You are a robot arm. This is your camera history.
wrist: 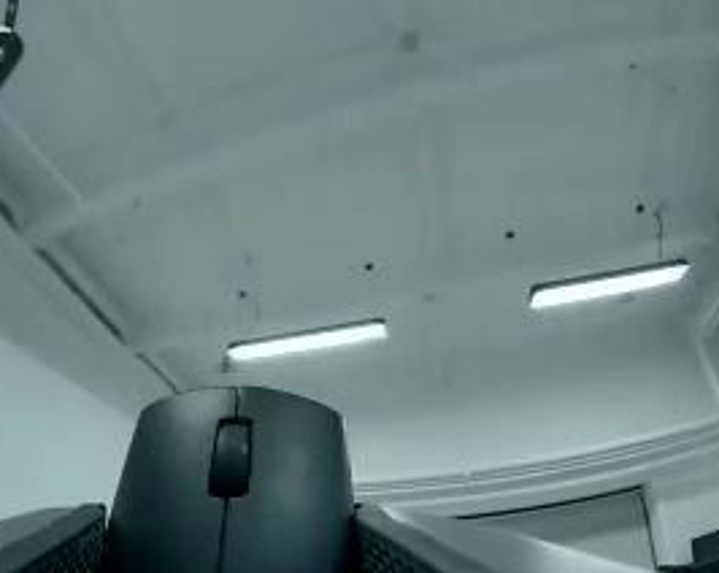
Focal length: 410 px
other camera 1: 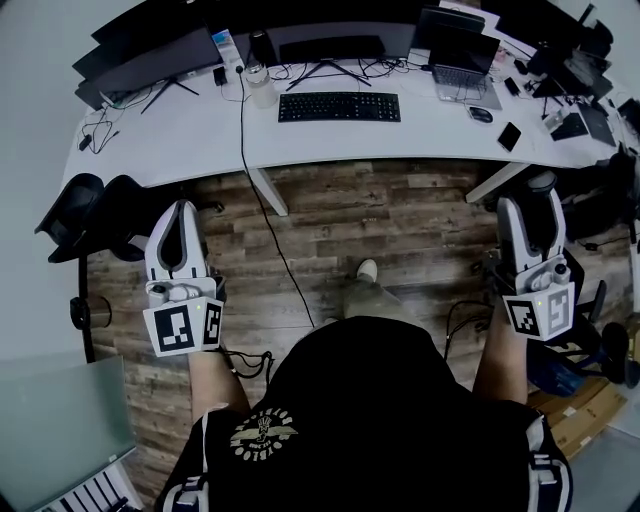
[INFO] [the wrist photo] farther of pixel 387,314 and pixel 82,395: Pixel 387,314
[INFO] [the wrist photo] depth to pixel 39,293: 2.46 meters
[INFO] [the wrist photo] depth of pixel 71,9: 1.57 meters
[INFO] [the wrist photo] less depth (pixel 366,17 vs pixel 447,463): Pixel 366,17
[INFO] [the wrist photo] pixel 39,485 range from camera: 1.93 meters
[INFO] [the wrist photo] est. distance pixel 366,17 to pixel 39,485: 3.43 meters
